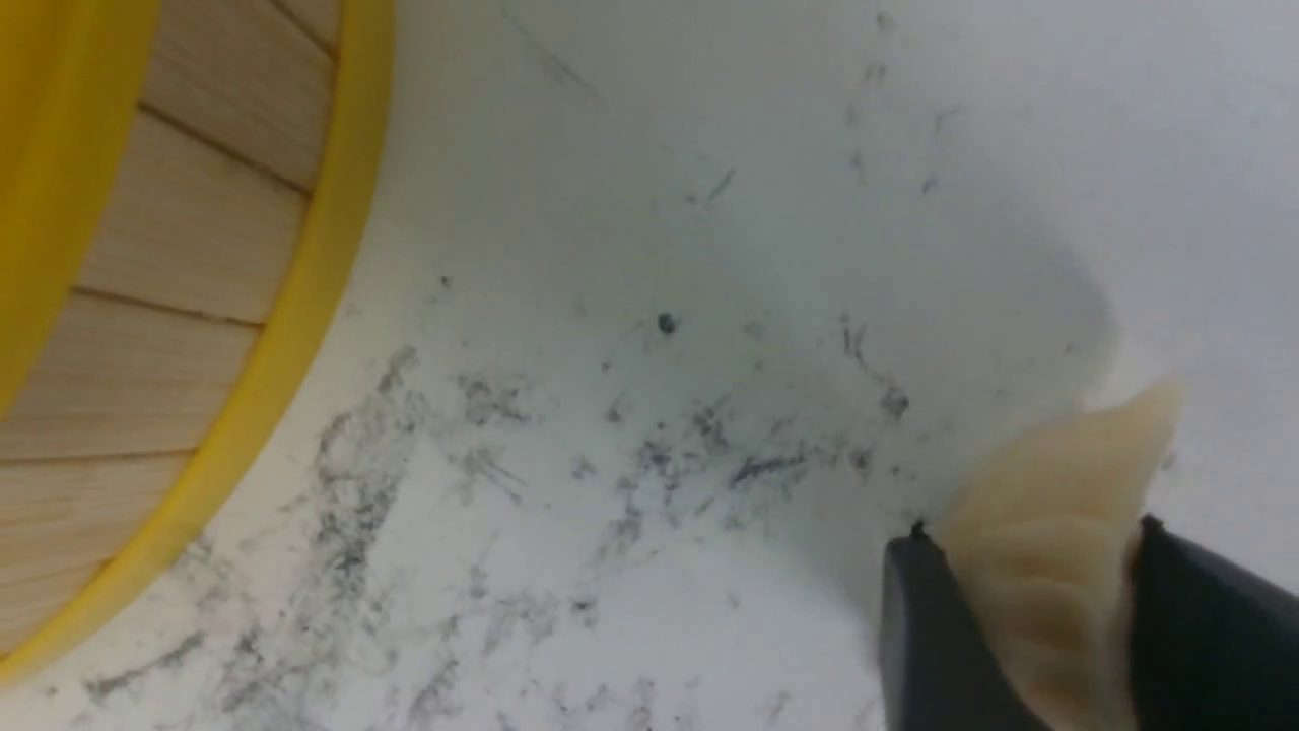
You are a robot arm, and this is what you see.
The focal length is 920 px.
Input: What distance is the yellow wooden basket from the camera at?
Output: The camera is 10.0 cm from the yellow wooden basket.
